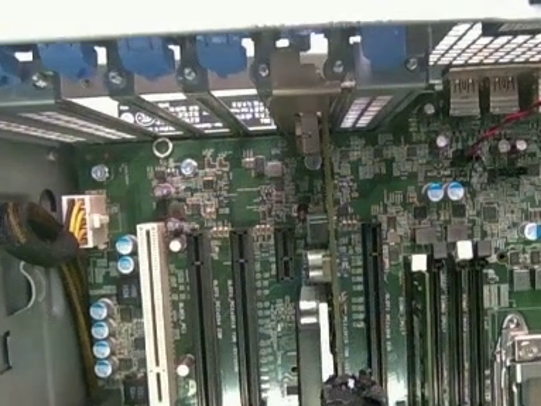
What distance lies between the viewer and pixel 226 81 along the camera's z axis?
15.8 cm

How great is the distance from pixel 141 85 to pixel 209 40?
2.8cm

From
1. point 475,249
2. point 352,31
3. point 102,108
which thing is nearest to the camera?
point 352,31

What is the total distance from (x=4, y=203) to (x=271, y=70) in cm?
12.6

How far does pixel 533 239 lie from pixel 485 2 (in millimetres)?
176

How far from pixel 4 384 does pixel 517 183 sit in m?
0.233

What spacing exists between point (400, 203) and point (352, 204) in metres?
0.023

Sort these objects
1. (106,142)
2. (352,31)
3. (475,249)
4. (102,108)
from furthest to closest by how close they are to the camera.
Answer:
(106,142), (475,249), (102,108), (352,31)

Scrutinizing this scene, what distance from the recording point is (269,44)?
15.4 cm

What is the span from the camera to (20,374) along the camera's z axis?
8.80 inches

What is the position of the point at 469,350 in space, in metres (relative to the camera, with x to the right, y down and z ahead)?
(0.096, 0.071, 0.256)

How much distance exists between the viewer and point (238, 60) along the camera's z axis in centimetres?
14.8

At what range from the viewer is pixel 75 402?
26.4cm

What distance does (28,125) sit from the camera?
199mm

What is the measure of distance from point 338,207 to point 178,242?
0.248ft

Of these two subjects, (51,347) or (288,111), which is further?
(51,347)

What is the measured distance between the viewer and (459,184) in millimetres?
248

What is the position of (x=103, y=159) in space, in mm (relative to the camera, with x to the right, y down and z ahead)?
(-77, -20, 270)

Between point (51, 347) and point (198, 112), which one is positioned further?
point (51, 347)

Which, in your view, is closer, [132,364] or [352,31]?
[352,31]

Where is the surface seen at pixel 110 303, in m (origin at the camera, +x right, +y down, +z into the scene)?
(-0.075, 0.048, 0.269)

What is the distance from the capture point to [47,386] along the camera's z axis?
241mm

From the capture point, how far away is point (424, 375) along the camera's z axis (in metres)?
0.258
